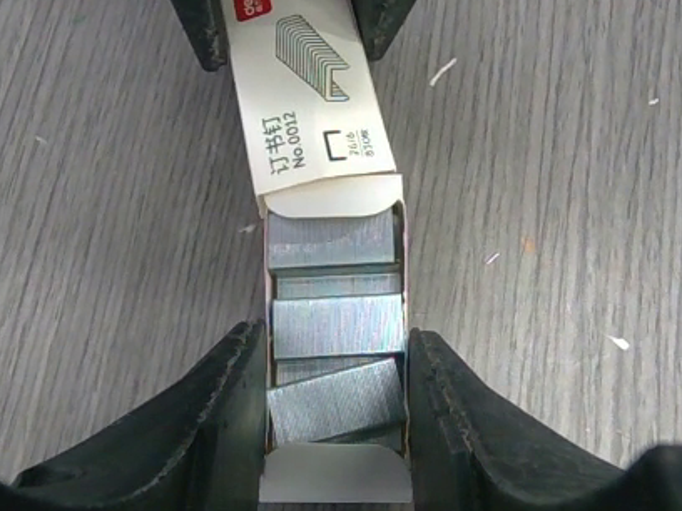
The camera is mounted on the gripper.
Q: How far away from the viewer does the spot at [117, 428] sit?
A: Estimated at 91 millimetres.
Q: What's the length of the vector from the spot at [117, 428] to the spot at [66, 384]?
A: About 72 millimetres, straight-line.
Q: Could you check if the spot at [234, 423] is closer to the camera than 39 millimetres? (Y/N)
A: N.
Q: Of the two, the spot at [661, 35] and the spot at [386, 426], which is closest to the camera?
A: The spot at [386, 426] sits closer.
